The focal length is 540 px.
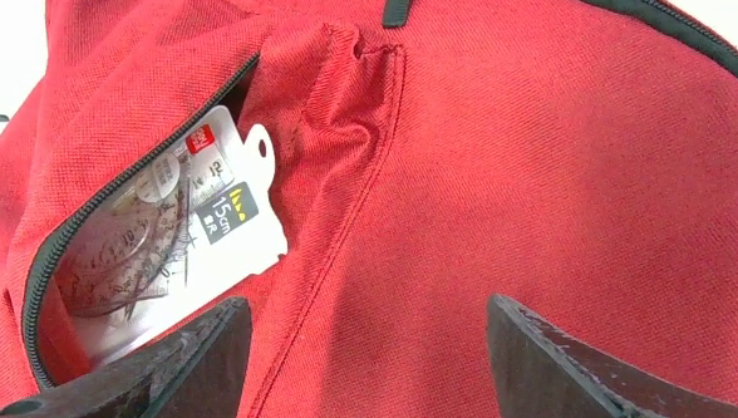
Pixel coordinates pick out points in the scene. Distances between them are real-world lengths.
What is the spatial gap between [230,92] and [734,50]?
0.181m

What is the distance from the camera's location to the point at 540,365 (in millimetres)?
101

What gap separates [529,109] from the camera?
0.661ft

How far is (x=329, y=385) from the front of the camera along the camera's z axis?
7.54 inches

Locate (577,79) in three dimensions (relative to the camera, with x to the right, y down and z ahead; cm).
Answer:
(7.5, -4.6, 19.6)

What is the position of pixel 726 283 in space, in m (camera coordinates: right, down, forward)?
(0.108, 0.023, 0.162)

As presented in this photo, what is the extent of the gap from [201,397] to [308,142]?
5.14 inches

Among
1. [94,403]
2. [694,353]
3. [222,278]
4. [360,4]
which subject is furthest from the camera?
[360,4]

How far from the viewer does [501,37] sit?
210mm

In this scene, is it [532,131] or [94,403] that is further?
[532,131]

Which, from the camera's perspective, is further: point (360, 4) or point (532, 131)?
point (360, 4)

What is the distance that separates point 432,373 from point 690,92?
5.06 inches

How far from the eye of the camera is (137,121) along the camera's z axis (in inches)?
7.55

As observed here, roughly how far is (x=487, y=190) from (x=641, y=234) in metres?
0.054

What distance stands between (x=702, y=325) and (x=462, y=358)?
0.074 metres

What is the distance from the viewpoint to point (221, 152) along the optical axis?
0.738ft

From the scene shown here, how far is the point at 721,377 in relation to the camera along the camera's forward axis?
0.153 metres

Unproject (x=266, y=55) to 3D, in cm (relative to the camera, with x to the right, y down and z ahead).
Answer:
(-3.8, -5.6, 20.3)

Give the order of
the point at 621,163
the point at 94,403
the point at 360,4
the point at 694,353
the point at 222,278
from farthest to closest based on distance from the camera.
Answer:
1. the point at 360,4
2. the point at 222,278
3. the point at 621,163
4. the point at 694,353
5. the point at 94,403

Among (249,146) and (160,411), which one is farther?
(249,146)

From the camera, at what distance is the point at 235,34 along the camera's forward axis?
8.12 inches

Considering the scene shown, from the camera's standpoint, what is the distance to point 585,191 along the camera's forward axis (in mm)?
187

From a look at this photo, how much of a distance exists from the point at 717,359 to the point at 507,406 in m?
0.076
